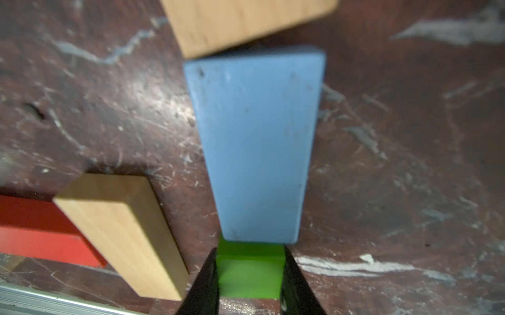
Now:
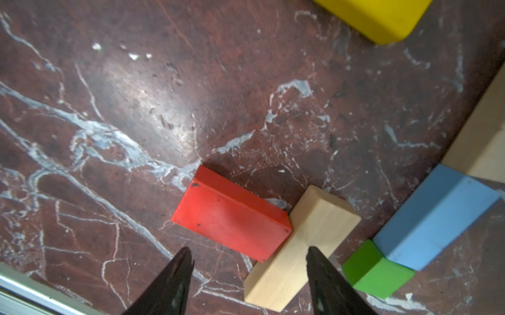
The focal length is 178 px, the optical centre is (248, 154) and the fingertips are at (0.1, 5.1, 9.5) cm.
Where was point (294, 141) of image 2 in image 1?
[9, 134]
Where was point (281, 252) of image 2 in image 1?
[103, 255]
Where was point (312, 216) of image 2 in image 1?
[74, 218]
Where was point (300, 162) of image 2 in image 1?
[46, 154]
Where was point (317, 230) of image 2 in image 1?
[98, 232]
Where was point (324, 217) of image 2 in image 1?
[85, 215]
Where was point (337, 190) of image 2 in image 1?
[118, 166]
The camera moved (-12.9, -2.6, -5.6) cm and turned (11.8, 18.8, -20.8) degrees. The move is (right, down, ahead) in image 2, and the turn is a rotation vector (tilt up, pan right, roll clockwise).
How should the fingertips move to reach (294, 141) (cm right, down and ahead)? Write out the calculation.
Same point in image 1: (9, 134)
Lens distortion: small
Corrected for the turn = (9, 134) rotated by (-11.8, -18.8, 20.8) degrees = (-209, 10)
Disparity in x = -209 - 294 = -503 px
Pixels from centre = -209 - 248 = -457 px
Depth = (focal length * move right - pixels from centre * move ahead) / disparity = (178 * (-12.9) - (-457) * (-5.6)) / (-503) = (-2296.2 - 2559.2) / (-503) = -4855.4 / (-503) = 9.7 cm
Right of the camera = (x - centre x) * depth / focal length = (294 - 248) * 9.7 / 178 = 2.5 cm
Down from the camera = (y - centre y) * depth / focal length = (141 - 154) * 9.7 / 178 = -0.7 cm
Offset = (right, down, depth) - fingertips = (2.5, -0.7, 9.7) - (0.1, 5.1, 9.5) = (2.4, -5.8, 0.2) cm
Between the fingers? no
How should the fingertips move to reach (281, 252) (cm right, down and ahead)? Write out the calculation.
Same point in image 1: (103, 255)
Lens distortion: small
Corrected for the turn = (103, 255) rotated by (-11.8, -18.8, 20.8) degrees = (-150, 265)
Disparity in x = -150 - 281 = -431 px
Pixels from centre = -150 - 248 = -398 px
Depth = (focal length * move right - pixels from centre * move ahead) / disparity = (178 * (-12.9) - (-398) * (-5.6)) / (-431) = (-2296.2 - 2228.8) / (-431) = -4525 / (-431) = 10.5 cm
Right of the camera ~ 2.0 cm
Down from the camera ~ 5.4 cm
Offset = (right, down, depth) - fingertips = (2.0, 5.4, 10.5) - (0.1, 5.1, 9.5) = (1.9, 0.3, 1.0) cm
Between the fingers? maybe
